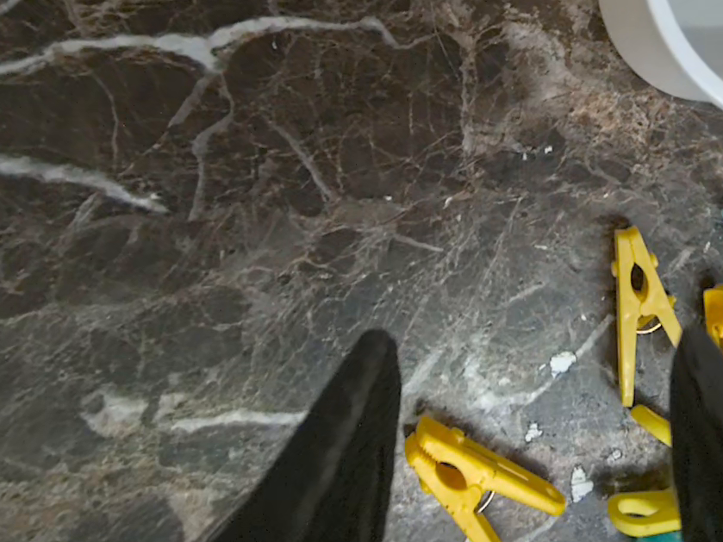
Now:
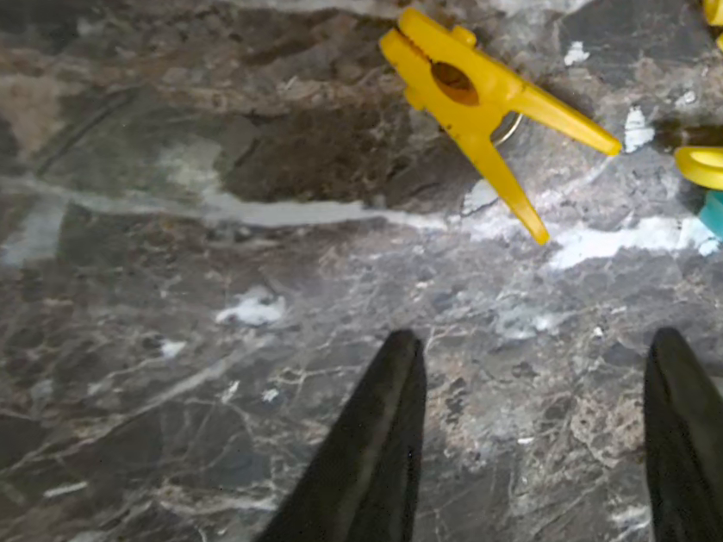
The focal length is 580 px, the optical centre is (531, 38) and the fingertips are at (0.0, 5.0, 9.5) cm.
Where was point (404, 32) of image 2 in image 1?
[420, 446]
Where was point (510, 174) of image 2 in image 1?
[488, 538]
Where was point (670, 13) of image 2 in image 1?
[597, 394]
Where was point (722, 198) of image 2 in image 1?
out of view
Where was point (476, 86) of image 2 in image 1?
[465, 476]
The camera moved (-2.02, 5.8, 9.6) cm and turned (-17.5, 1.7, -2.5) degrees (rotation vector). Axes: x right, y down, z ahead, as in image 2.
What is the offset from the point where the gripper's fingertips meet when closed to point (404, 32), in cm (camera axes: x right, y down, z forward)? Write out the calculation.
Same point in image 1: (420, 446)
Lens distortion: small, but non-square pixels can throw off triangulation
Depth by eye ≈ 11.2 cm
Right of the camera = (x − centre x) × depth / focal length = (404 − 531) × 11.2 / 580 = -2.5 cm
Down from the camera = (y − centre y) × depth / focal length = (32 − 38) × 11.2 / 580 = -0.1 cm
Offset = (right, down, depth) − fingertips = (-2.5, -0.1, 11.2) − (0.0, 5.0, 9.5) = (-2.5, -5.1, 1.7) cm
Between the fingers? no
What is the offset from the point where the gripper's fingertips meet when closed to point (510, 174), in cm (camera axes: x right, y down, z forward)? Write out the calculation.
Same point in image 1: (488, 538)
Lens distortion: small, but non-square pixels can throw off triangulation
Depth by eye ≈ 12.0 cm
Right of the camera ≈ -0.4 cm
Down from the camera ≈ 2.6 cm
Offset = (right, down, depth) − fingertips = (-0.4, 2.6, 12.0) − (0.0, 5.0, 9.5) = (-0.4, -2.4, 2.5) cm
Between the fingers? no
